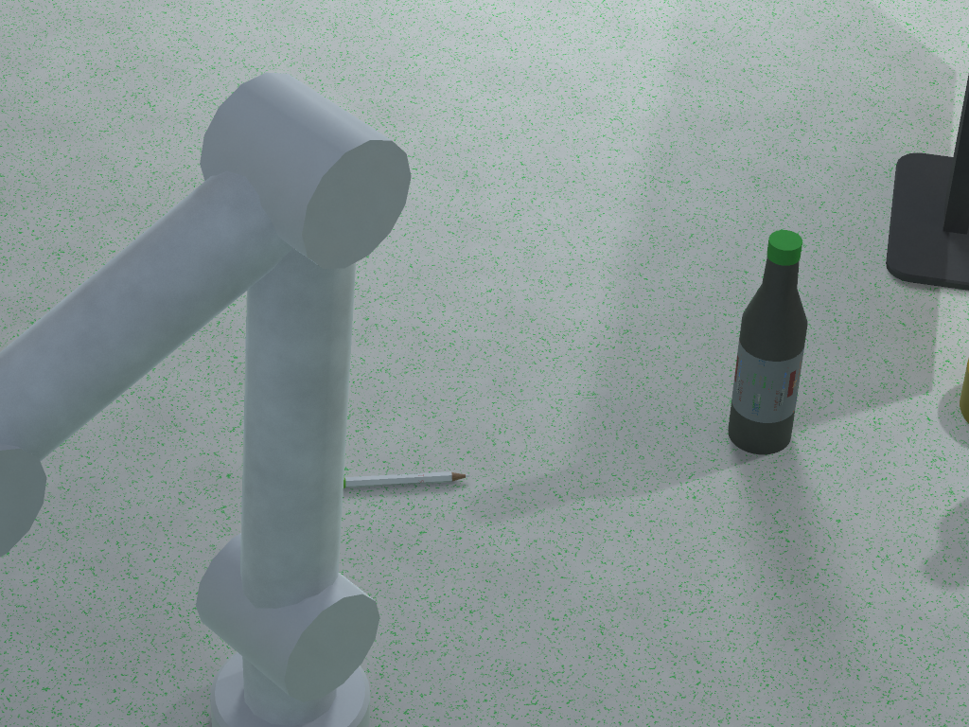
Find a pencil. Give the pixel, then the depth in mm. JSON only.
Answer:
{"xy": [402, 479], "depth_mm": 2318}

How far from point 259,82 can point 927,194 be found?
43.76 inches

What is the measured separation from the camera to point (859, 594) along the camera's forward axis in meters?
2.24

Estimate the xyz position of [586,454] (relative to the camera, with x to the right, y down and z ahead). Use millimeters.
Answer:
(95, 85, 2364)

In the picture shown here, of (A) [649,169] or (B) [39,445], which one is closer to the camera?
(B) [39,445]

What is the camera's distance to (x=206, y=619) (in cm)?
202.4

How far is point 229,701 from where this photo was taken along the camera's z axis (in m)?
2.07

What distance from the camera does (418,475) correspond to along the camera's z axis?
232.1cm

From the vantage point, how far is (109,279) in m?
1.75

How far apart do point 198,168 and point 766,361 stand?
0.71m

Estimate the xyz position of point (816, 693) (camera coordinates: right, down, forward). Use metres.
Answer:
(0.281, 0.280, 2.145)

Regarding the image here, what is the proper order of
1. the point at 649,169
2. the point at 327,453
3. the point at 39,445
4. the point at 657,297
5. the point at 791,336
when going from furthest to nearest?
the point at 649,169
the point at 657,297
the point at 791,336
the point at 327,453
the point at 39,445

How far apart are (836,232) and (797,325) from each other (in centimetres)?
37.8

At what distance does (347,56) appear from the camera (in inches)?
112.55

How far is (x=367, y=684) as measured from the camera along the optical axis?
209.3cm

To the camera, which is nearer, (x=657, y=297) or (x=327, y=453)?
(x=327, y=453)

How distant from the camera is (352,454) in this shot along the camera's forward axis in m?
2.35

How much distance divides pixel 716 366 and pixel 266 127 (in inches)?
33.27
